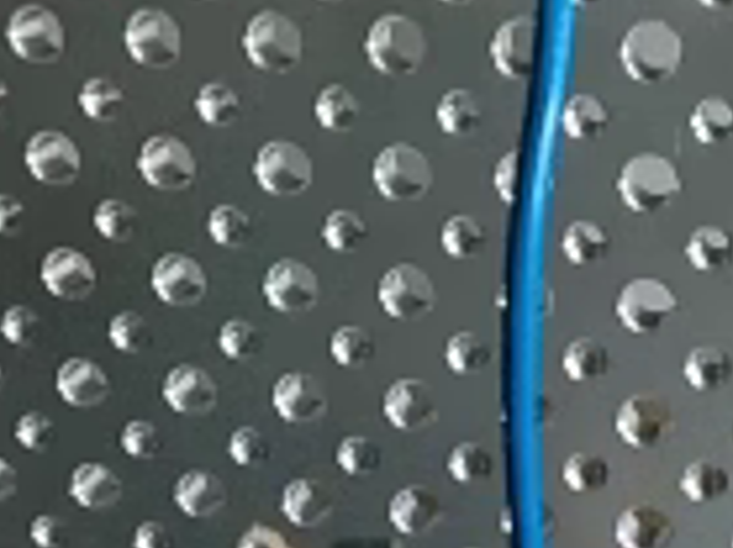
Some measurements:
Question: How far off is the point at [197, 366] from whoever took this picture? Use a full sentence.
Answer: Judging by eye, the point at [197, 366] is 27.8 cm from the camera.

Question: Estimate the camera's range to the point at [382, 471]. Use a full sentence.
Answer: Along the camera's viewing axis, the point at [382, 471] is 27.3 cm out.

Question: What distance separates the point at [466, 418] from the camera? Use a full sentence.
Answer: Relative to the camera, the point at [466, 418] sits at a depth of 26.6 cm.

Question: How far into the scene is the point at [693, 313], counting from the camera? Use a full sentence.
Answer: From where the picture was taken, the point at [693, 313] is about 24.8 cm away.

